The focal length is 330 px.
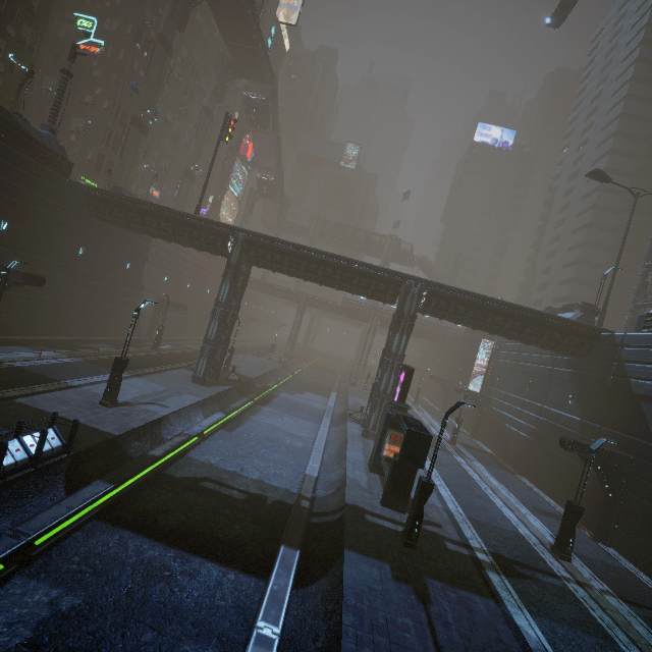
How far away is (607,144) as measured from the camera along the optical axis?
52.0 m

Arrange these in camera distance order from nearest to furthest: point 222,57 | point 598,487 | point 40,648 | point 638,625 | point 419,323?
point 40,648
point 638,625
point 598,487
point 222,57
point 419,323

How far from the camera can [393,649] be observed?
7.70 m

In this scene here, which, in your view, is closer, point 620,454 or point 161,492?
point 161,492

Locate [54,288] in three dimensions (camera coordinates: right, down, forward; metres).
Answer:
(-20.91, -2.86, 25.11)

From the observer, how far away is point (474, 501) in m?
18.1

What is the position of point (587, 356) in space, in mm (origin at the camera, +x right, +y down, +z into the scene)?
(18448, 2122, 23016)

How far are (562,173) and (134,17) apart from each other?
72775 millimetres

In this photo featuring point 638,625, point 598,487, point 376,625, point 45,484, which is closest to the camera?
point 376,625

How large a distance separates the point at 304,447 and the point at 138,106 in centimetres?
3729

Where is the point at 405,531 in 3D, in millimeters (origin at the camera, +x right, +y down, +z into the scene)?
(2967, 7615, 12094)

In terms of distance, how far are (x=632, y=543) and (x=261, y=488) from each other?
18867 mm

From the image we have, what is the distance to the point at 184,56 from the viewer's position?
154ft

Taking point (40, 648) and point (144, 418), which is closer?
point (40, 648)

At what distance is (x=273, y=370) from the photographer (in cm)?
4200

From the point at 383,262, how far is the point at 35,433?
212 ft

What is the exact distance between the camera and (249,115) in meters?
50.3

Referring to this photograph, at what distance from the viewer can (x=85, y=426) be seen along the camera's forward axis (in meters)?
13.7

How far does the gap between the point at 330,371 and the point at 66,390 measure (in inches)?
2073

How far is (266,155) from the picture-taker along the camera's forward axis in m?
58.0

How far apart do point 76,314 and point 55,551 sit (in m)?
24.9

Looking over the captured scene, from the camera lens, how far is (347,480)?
52.5 ft

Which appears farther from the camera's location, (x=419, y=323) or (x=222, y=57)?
(x=419, y=323)
